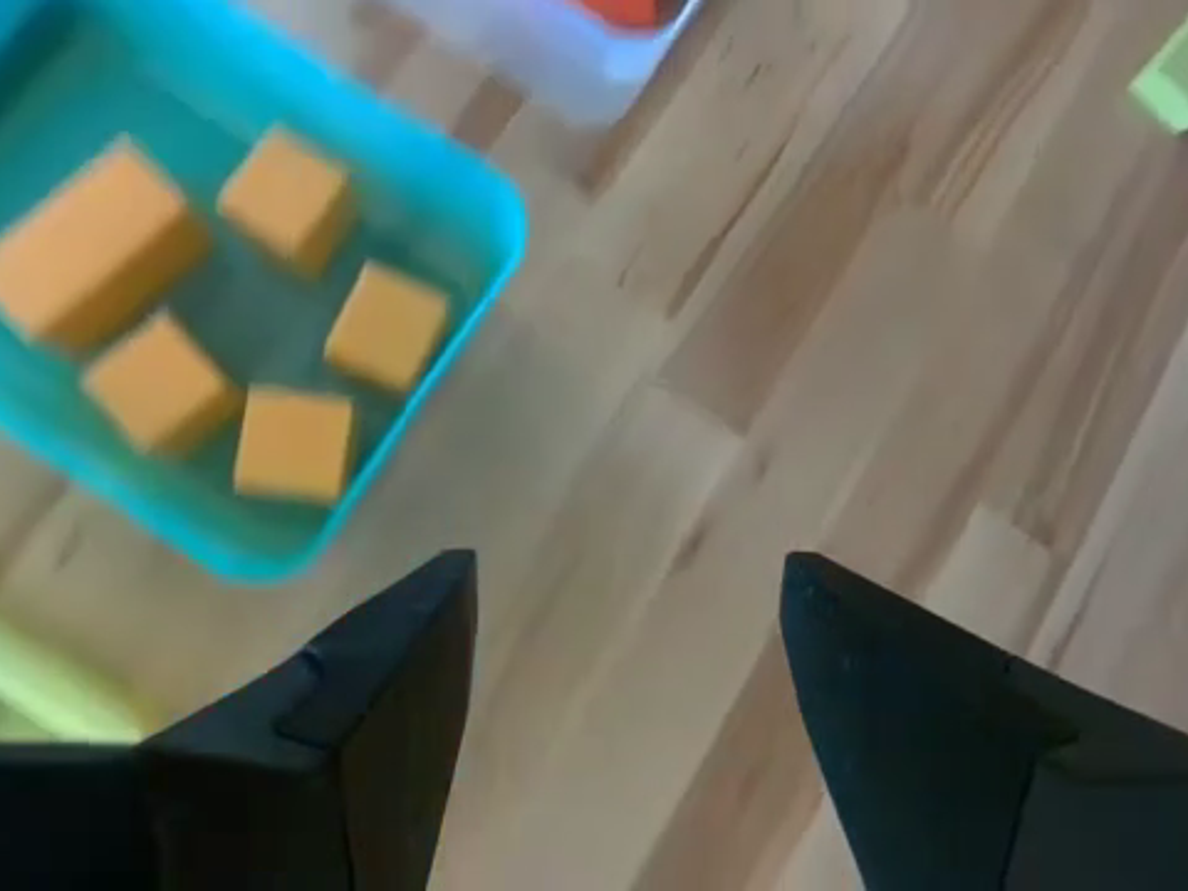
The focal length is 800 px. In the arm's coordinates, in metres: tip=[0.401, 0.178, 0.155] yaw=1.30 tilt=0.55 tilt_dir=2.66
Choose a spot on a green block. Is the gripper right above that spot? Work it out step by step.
Green block: pixel (1184, 85)
Where the gripper would land: (541, 598)
Error right in the image ~ 0.261 m
Error up in the image ~ 0.203 m
Image right, in the arm's axes = (cos(yaw), sin(yaw)) = (cos(1.30), sin(1.30)) = (0.267, 0.964)
Image up, in the arm's axes = (-sin(yaw), cos(yaw)) = (-0.964, 0.267)
Move = error right * image right + error up * image up = 0.261 * (0.267, 0.964) + 0.203 * (-0.964, 0.267) = (-0.126, 0.306) m
Goal = tip + move = (0.401, 0.178) + (-0.126, 0.306) = (0.275, 0.484) m
Distance to move = sqrt((-0.126)**2 + 0.306**2) = 0.331 m
Lined up (within 0.02 m)? 0.331 >= 0.02, so no
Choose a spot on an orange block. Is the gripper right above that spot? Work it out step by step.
Orange block: pixel (159, 387)
Where the gripper would land: (541, 598)
Error right in the image ~ -0.115 m
Error up in the image ~ 0.060 m
Image right, in the arm's axes = (cos(yaw), sin(yaw)) = (cos(1.30), sin(1.30)) = (0.267, 0.964)
Image up, in the arm's axes = (-sin(yaw), cos(yaw)) = (-0.964, 0.267)
Move = error right * image right + error up * image up = -0.115 * (0.267, 0.964) + 0.060 * (-0.964, 0.267) = (-0.089, -0.095) m
Goal = tip + move = (0.401, 0.178) + (-0.089, -0.095) = (0.312, 0.083) m
Distance to move = sqrt((-0.089)**2 + (-0.095)**2) = 0.130 m
Lined up (within 0.02 m)? 0.130 >= 0.02, so no
